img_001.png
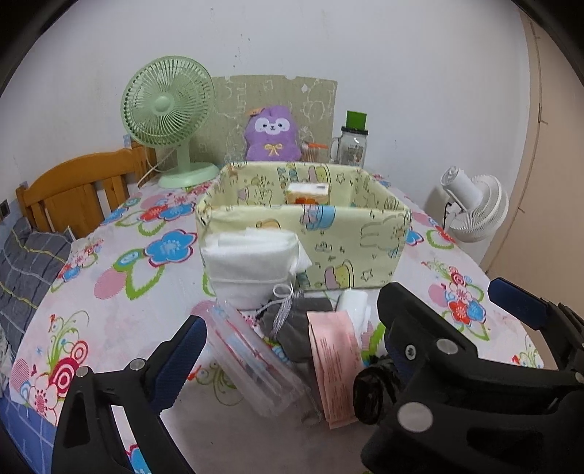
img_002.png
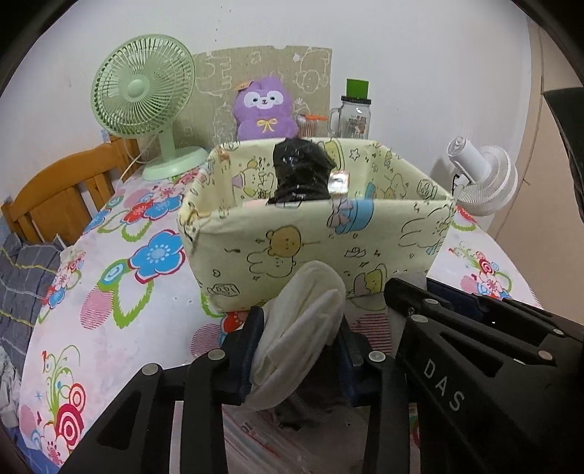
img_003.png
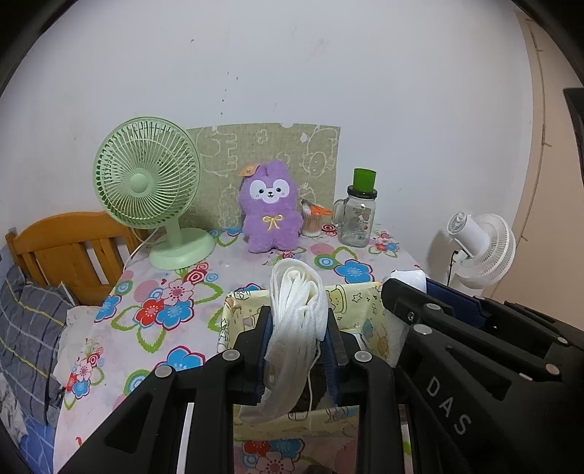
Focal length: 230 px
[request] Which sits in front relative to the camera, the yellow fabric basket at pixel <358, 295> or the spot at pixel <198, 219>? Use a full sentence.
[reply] The nearer one is the yellow fabric basket at pixel <358, 295>.
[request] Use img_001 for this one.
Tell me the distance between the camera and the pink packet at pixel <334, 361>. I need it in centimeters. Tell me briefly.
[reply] Somewhere near 14.6 cm.
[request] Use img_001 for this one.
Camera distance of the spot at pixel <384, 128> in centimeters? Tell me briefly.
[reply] Depth: 60.6 cm.
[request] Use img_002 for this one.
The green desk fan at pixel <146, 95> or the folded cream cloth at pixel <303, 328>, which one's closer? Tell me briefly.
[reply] That would be the folded cream cloth.
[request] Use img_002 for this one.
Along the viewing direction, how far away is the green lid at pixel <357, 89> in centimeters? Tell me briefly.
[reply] Around 38.6 cm.
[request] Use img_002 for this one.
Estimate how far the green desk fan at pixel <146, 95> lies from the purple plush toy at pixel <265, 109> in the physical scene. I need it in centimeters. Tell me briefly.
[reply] Somewhere around 25.6 cm.
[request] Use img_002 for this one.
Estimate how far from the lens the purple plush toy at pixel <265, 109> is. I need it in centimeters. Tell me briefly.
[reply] Depth: 41.3 cm.
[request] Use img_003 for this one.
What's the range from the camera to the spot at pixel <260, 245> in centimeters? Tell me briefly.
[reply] I'd say 49.5 cm.
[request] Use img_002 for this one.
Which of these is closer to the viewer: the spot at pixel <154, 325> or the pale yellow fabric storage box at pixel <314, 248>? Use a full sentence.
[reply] The pale yellow fabric storage box at pixel <314, 248> is closer.
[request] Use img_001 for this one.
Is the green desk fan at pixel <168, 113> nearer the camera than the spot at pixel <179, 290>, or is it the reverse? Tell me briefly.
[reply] The spot at pixel <179, 290> is closer.
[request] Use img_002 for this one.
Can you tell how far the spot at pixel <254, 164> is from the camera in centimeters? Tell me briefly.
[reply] About 23.5 cm from the camera.
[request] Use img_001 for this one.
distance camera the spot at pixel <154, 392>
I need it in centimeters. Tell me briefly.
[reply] Looks like 5.7 cm.
